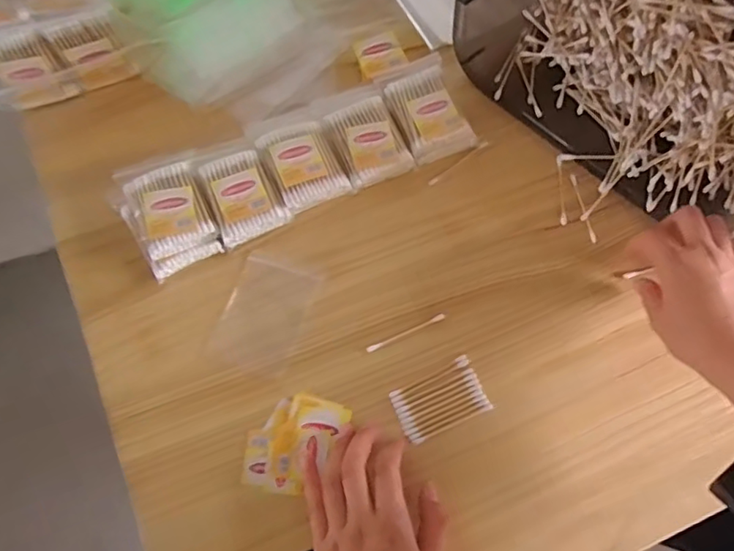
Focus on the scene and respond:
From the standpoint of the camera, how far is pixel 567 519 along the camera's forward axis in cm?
41.1

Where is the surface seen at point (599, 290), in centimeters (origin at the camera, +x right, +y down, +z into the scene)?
(20.1, 1.3, 47.2)

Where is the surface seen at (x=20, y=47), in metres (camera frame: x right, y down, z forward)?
(-0.284, -0.186, 0.536)

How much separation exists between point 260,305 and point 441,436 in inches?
7.44

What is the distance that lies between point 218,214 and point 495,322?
0.25 m

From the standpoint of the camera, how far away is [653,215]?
48.9 cm

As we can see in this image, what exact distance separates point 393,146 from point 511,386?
231mm

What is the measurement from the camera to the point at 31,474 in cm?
118.7

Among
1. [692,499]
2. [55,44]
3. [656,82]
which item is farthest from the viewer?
[55,44]

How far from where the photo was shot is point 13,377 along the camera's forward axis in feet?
4.11

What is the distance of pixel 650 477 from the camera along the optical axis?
16.04 inches

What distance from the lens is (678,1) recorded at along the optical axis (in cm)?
43.4

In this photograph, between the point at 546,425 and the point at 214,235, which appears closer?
the point at 546,425

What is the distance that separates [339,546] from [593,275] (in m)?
0.30

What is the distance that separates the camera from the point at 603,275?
480mm

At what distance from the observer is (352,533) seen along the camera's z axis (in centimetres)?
38.8

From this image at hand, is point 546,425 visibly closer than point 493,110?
Yes

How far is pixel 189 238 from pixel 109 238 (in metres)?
0.09

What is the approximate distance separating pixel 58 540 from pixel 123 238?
2.993 ft

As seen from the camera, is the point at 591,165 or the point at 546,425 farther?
the point at 591,165

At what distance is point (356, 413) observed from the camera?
454 millimetres

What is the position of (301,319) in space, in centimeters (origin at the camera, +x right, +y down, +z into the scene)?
(-5.4, 3.8, 49.2)

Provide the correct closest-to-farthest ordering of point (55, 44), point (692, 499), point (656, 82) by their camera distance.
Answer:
point (692, 499) < point (656, 82) < point (55, 44)
